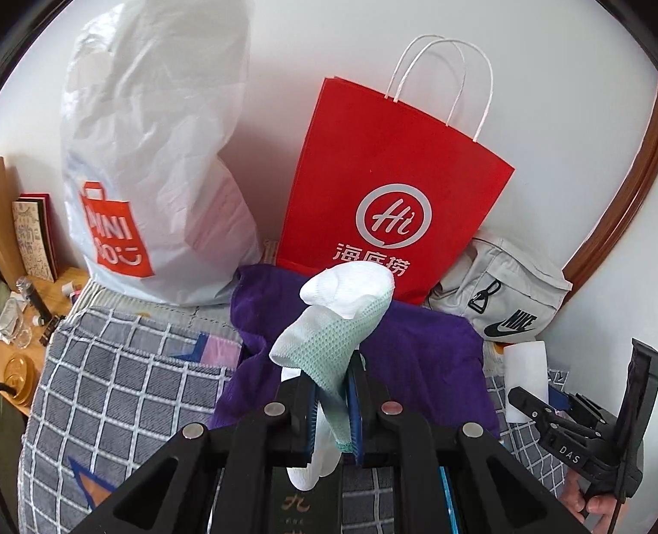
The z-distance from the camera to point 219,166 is 208 millimeters.
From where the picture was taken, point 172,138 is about 145 millimeters away.
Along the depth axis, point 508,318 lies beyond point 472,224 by 90 millimeters.
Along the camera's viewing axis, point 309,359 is 94 millimeters out.
